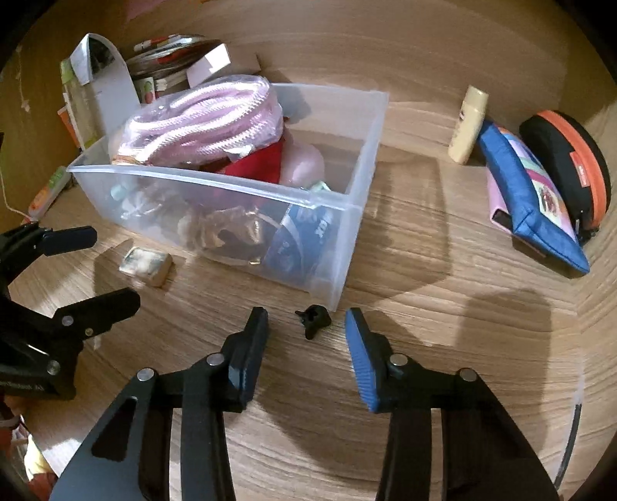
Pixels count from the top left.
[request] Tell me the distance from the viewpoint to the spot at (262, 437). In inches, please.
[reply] 3.5 inches or so.
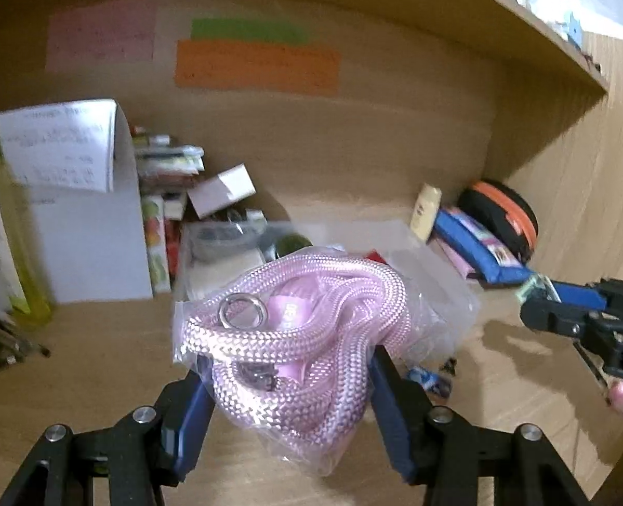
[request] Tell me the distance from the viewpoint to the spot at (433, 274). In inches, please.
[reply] 12.8 inches or so.
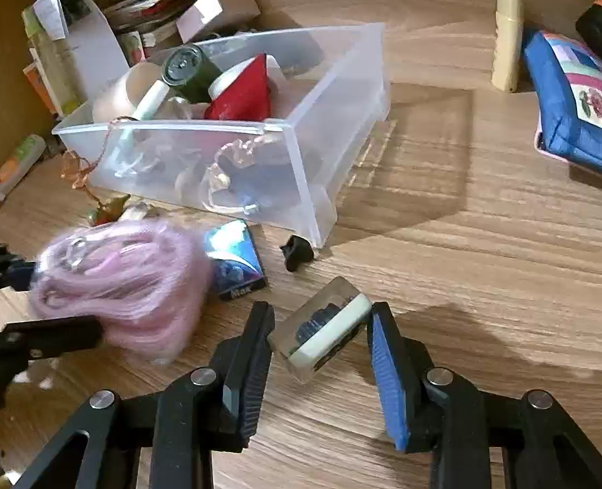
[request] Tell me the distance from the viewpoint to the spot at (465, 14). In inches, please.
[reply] 10.2 inches or so.
